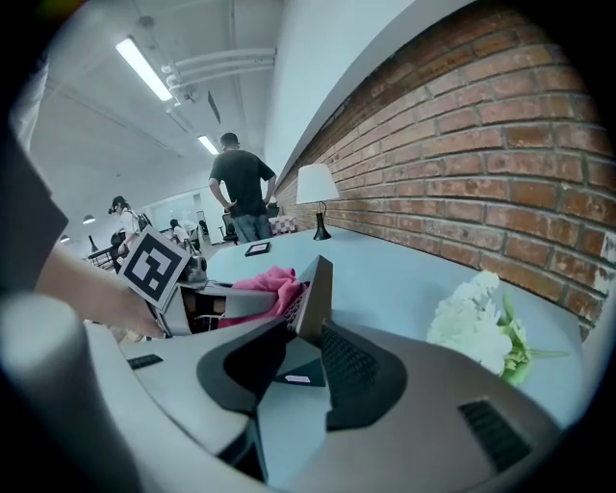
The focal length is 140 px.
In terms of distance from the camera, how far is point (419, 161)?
338 mm

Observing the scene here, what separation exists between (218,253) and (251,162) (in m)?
0.887

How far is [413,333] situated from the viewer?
16.8 centimetres

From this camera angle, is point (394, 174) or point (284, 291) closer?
point (284, 291)

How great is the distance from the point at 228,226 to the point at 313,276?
3900mm

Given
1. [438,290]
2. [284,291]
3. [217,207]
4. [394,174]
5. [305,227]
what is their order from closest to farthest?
[284,291]
[438,290]
[394,174]
[305,227]
[217,207]

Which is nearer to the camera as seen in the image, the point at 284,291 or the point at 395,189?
the point at 284,291

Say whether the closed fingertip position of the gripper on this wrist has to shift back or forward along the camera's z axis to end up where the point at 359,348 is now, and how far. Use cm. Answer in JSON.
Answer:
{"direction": "back", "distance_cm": 4.4}

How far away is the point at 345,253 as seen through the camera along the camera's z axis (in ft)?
1.658

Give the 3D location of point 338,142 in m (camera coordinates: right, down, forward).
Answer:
(0.178, -0.576, 0.706)

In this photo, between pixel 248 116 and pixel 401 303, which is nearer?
pixel 401 303

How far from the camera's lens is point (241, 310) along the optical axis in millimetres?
144

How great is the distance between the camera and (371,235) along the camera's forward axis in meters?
0.650

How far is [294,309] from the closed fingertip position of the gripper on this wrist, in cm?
2.9

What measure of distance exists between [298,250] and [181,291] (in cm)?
50.5

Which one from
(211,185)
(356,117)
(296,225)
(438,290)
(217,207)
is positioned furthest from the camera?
(217,207)

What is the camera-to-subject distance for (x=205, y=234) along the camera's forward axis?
14.777ft

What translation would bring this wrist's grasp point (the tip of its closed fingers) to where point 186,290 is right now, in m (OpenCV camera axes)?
(-0.114, -0.006, 0.011)

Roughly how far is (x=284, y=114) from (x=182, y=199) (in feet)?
16.305

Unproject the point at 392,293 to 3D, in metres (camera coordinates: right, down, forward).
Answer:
(0.177, 0.102, 0.266)

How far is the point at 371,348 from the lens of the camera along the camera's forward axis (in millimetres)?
60

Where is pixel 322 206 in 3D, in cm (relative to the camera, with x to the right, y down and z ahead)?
(13.0, -30.1, 112.8)

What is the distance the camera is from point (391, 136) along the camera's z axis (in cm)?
39.8

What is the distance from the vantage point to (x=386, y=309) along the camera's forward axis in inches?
9.03

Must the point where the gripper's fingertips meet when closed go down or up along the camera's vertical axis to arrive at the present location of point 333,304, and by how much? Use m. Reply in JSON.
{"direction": "down", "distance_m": 0.067}

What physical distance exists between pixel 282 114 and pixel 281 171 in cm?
74.0

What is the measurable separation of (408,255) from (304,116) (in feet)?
3.068
